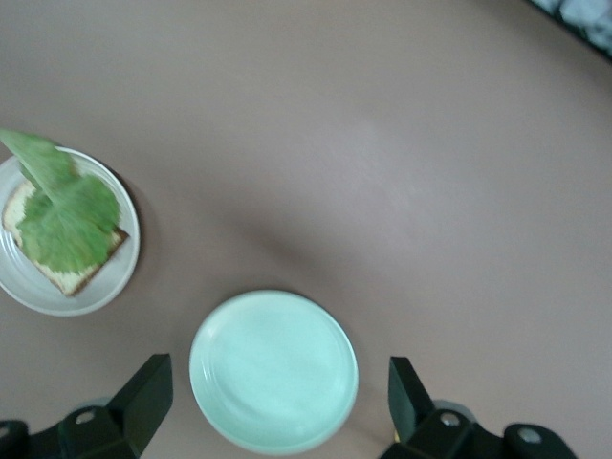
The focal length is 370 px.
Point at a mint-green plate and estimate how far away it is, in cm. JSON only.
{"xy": [273, 363], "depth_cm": 45.3}
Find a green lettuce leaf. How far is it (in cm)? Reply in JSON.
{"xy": [69, 224], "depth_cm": 43.2}
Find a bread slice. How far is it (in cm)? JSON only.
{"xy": [71, 282], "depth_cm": 45.2}
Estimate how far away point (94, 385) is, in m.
0.479
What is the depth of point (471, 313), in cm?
43.9
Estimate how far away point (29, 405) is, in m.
0.488
